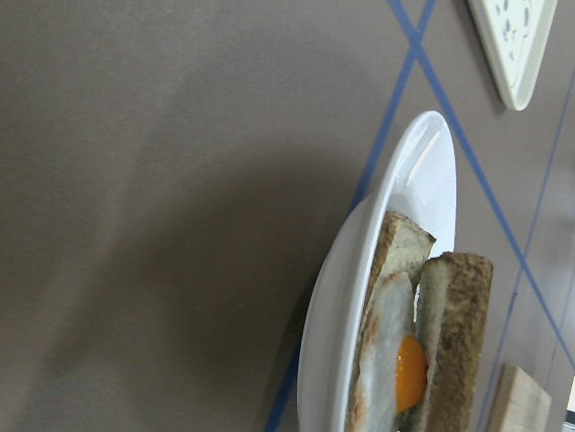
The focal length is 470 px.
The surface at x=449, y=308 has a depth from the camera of 7.4 inches.
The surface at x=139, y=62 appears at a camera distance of 6.0 inches.
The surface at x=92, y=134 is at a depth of 5.6 inches.
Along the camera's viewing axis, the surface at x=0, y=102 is 4.9 inches out.
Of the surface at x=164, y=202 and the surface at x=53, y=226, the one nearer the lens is the surface at x=53, y=226.
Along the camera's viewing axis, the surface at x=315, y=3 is 8.4 inches out.
